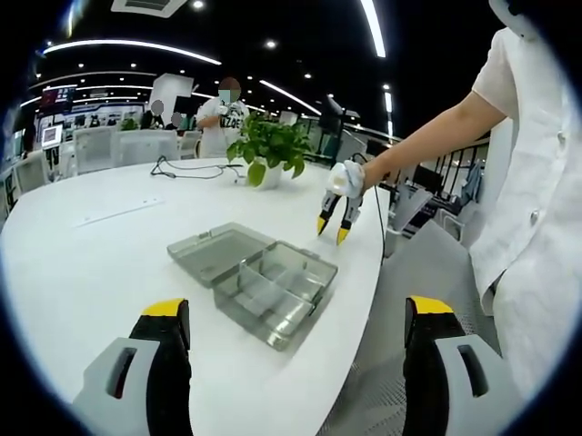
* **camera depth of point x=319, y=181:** 48 in
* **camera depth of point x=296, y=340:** 8 in
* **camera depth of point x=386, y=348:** 7 in
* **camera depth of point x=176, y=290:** 9 in
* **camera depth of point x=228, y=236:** 14 in
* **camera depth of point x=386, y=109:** 162 in
